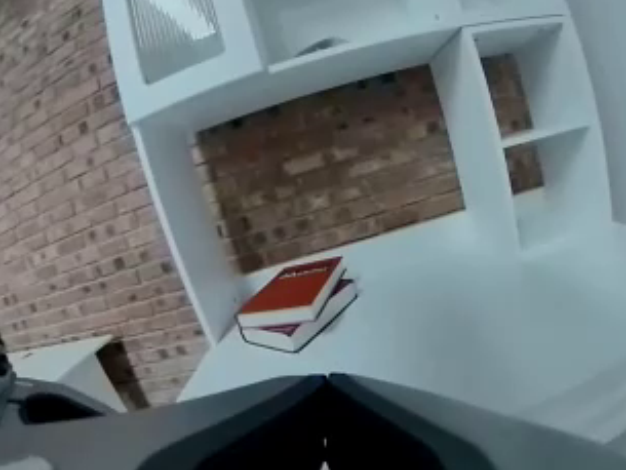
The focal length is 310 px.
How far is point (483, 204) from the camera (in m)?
0.721
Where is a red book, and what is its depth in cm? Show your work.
Location: (298, 292)
Edge pixels: (244, 304), (333, 286)
Apparent size = sqrt((333 - 244)^2 + (304 - 286)^2) = 91 px
Real size: about 18.9 cm
Distance = focal length * real size / apparent size = 310 * 18.9 / 91 = 64.4 cm
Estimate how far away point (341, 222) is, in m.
0.919
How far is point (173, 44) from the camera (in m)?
0.531
